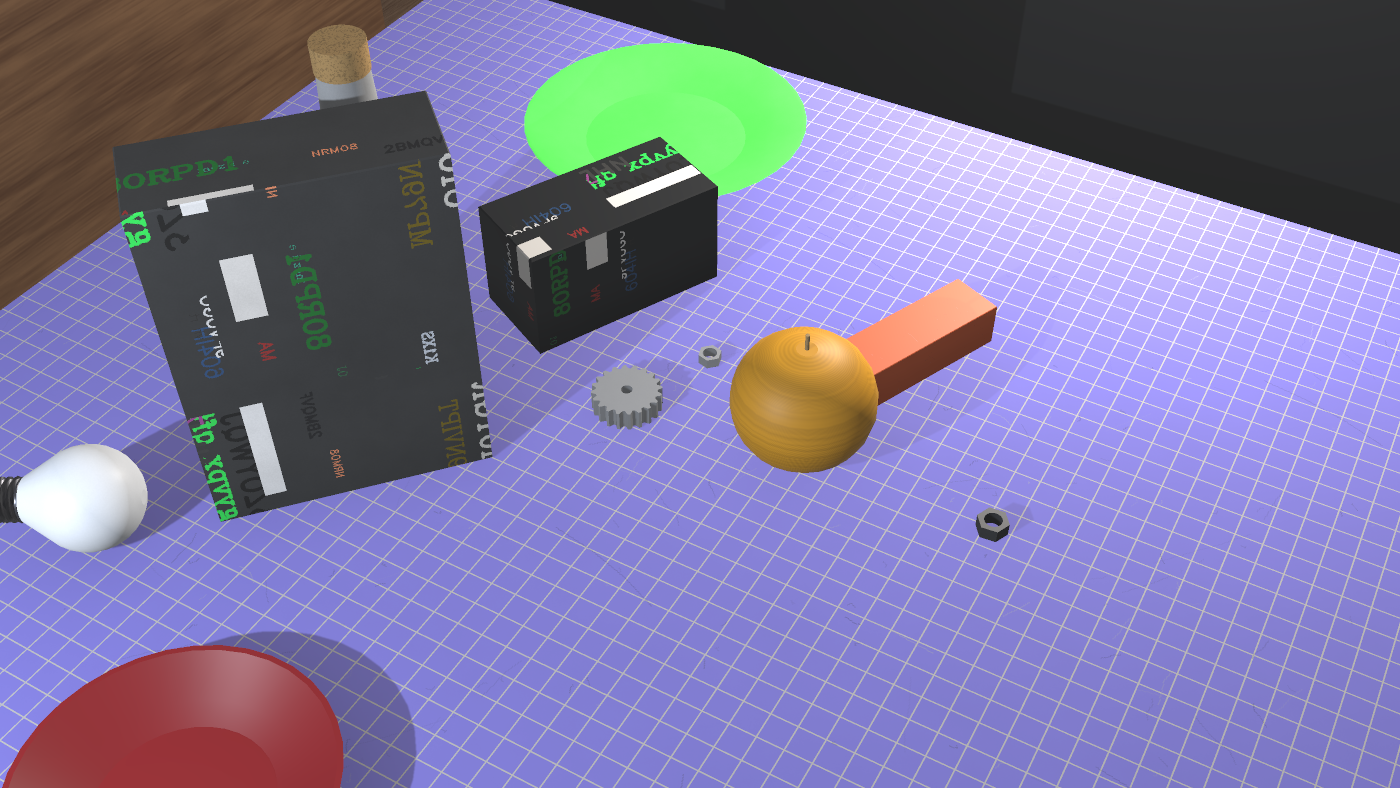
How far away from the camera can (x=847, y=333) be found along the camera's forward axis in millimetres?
967

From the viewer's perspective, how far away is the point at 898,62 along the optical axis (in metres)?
1.279

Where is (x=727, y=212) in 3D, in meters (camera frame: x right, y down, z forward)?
(0.019, -0.125, 1.058)

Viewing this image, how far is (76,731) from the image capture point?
2.414 ft

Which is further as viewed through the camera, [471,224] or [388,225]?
[471,224]

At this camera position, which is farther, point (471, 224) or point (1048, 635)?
point (471, 224)

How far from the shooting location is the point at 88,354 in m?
0.954

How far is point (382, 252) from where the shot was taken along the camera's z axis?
767 millimetres

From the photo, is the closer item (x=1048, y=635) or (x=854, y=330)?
(x=1048, y=635)

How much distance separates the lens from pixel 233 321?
766mm

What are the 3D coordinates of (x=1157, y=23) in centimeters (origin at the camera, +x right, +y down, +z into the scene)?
(34.1, -27.6, 114.2)

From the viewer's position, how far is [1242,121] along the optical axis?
45.51 inches

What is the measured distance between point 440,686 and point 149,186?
0.927 ft

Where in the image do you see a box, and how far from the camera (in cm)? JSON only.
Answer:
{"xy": [600, 242], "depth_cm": 92.6}

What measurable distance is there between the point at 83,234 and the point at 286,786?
0.603 metres

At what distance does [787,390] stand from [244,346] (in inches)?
11.20

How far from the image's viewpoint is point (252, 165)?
2.410ft

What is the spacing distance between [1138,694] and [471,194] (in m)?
0.567
